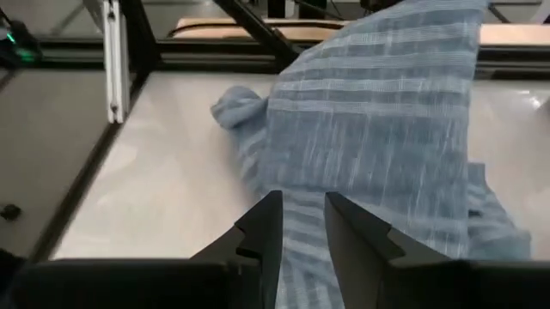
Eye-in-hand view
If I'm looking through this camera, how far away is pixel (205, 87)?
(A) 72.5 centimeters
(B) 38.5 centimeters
B
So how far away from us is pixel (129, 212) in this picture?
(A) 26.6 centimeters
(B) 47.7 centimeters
A
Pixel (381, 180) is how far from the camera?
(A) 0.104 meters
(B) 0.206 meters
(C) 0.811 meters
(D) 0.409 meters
B
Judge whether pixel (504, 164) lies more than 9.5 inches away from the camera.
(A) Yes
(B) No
A
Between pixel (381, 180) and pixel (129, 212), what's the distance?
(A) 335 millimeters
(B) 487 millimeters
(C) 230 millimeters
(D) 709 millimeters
C
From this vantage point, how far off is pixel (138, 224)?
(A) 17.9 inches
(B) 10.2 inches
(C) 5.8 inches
B
